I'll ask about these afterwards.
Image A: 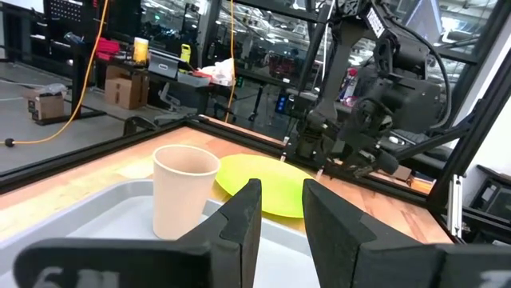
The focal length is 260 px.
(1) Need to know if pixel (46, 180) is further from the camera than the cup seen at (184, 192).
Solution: Yes
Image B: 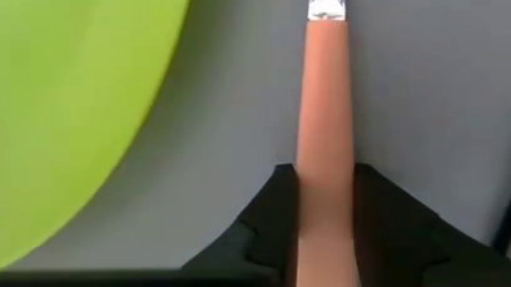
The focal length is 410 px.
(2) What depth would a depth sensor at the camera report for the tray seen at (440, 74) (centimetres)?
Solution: 9.9 centimetres
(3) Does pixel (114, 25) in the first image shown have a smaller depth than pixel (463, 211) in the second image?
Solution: No
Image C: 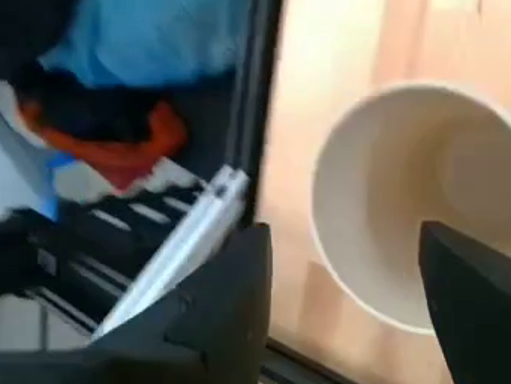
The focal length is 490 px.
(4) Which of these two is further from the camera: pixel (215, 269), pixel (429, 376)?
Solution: Pixel (429, 376)
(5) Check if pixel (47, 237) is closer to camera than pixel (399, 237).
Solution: No
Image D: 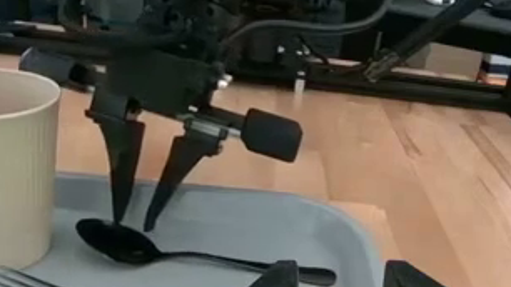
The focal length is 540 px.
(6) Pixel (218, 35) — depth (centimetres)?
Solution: 32.6 centimetres
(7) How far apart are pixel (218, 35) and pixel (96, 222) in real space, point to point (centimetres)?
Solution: 15.4 centimetres
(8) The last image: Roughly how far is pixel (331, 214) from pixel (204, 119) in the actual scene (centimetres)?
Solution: 12.3 centimetres
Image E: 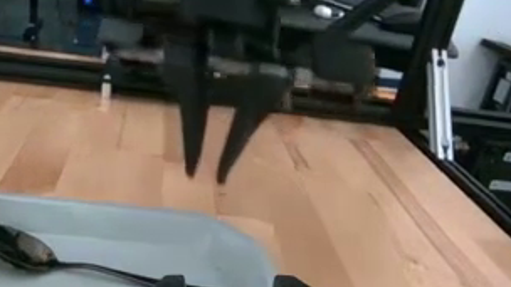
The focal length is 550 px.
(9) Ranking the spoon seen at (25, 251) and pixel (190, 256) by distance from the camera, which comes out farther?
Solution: Pixel (190, 256)
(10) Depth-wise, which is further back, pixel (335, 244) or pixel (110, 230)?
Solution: Pixel (335, 244)
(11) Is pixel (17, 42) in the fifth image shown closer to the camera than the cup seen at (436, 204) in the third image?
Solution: No
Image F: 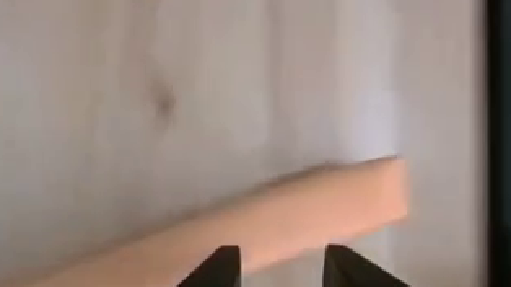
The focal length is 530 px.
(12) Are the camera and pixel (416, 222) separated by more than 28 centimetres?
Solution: No
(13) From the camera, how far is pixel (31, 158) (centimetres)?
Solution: 14.6 centimetres
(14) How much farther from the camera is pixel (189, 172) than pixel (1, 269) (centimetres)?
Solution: 3.1 centimetres
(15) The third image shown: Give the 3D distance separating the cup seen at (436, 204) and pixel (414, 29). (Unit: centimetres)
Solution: 8.6 centimetres
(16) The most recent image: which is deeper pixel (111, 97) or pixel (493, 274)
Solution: Pixel (493, 274)
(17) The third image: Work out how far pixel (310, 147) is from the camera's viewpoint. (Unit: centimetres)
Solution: 23.8 centimetres
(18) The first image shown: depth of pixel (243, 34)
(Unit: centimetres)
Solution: 349.1 centimetres
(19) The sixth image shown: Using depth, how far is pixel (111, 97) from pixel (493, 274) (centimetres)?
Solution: 15.1 centimetres
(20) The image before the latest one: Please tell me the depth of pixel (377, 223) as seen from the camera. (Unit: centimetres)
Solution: 50.1 centimetres
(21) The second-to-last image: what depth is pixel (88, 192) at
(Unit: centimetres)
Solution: 44.9 centimetres
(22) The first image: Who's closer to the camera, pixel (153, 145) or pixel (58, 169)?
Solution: Pixel (58, 169)
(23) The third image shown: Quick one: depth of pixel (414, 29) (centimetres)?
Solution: 22.7 centimetres
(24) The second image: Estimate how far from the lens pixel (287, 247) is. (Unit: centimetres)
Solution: 6.4 centimetres
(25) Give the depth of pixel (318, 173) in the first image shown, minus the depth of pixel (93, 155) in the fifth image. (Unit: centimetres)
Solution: 16.1 centimetres
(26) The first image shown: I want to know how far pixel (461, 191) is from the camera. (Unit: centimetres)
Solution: 59.4 centimetres
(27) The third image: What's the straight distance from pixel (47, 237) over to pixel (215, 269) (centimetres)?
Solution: 33.0 centimetres
